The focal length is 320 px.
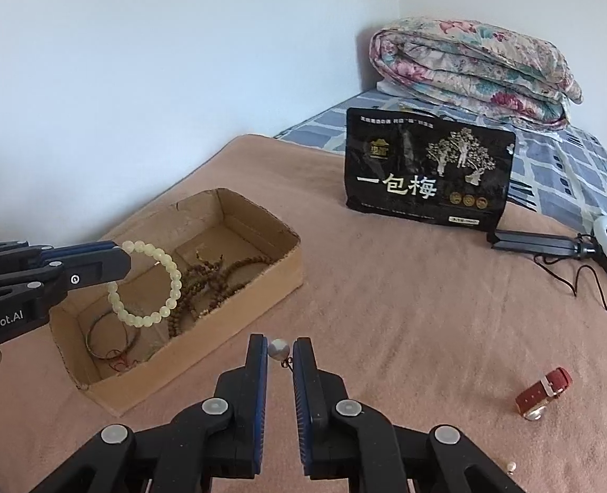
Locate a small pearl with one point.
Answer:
(510, 467)

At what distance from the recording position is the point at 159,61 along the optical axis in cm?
44.2

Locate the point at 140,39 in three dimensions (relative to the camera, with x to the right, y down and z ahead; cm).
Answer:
(-25.2, -33.9, 39.5)

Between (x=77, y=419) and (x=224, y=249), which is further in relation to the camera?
(x=224, y=249)

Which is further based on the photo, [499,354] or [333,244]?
[333,244]

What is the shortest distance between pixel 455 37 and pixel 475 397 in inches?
39.61

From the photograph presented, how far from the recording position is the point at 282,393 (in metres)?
0.263

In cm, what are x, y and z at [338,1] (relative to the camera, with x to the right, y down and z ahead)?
(12.7, -75.9, 78.8)

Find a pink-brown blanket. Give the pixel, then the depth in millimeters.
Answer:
(404, 314), 324 millimeters

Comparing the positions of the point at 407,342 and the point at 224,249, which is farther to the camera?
the point at 224,249

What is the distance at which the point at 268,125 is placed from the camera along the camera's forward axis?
2.429 ft

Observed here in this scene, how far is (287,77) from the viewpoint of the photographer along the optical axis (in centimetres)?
73.3

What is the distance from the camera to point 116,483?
0.046m

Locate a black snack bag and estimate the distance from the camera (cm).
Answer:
(427, 172), 41.1 cm

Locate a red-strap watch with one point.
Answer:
(542, 391)

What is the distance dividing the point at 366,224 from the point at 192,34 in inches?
17.93

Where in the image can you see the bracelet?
(146,283)

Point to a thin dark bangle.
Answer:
(109, 341)

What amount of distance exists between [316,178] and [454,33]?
2.492 ft

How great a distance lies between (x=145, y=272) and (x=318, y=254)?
0.223 metres

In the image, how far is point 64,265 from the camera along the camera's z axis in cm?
13.0

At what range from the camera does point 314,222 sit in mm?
450

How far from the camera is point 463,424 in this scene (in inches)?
8.90
